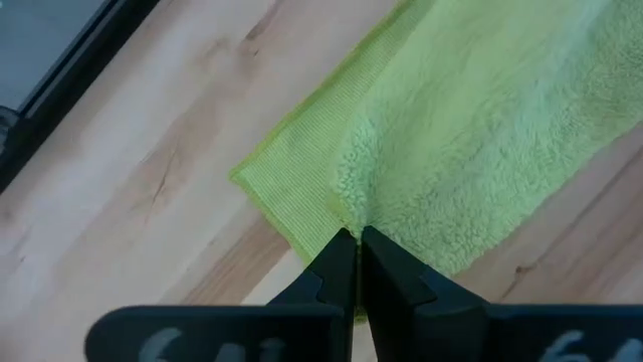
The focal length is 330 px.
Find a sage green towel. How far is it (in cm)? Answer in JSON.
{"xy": [483, 92], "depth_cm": 15.7}
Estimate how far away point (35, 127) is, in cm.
26.5
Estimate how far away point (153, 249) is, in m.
0.223
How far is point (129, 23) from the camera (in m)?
0.263
